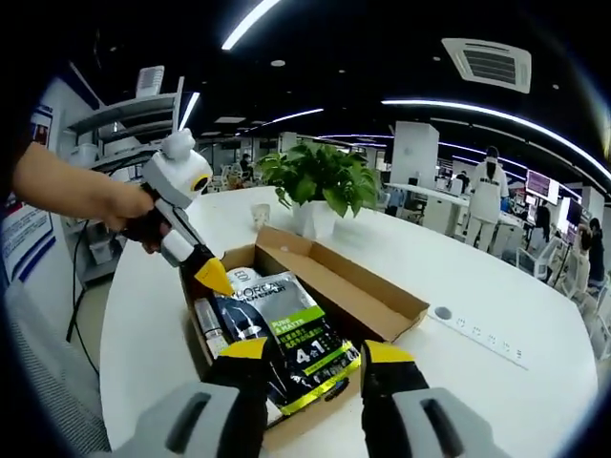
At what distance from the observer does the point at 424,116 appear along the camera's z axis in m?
3.92

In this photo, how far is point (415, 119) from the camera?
13.984 ft

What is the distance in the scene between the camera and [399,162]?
483.0 cm

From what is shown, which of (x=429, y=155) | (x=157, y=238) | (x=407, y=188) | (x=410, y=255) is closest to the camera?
(x=157, y=238)

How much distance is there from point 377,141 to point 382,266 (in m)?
6.08

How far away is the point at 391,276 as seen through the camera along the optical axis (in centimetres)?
46.2

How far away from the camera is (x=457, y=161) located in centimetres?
483.8

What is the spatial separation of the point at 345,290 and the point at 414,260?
323mm

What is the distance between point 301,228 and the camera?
0.65 metres

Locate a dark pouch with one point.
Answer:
(291, 348)

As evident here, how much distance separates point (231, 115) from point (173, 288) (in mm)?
6224

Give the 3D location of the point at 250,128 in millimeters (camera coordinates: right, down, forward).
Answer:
(-2084, -3904, 5546)

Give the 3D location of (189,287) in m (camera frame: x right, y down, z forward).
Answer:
(-0.219, 0.072, 0.301)

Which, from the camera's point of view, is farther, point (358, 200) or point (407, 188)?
point (407, 188)

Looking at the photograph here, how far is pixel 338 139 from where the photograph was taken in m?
5.65

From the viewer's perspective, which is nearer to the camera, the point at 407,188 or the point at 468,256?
the point at 468,256

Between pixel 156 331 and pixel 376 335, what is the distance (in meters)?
0.34

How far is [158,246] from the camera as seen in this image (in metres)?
0.18
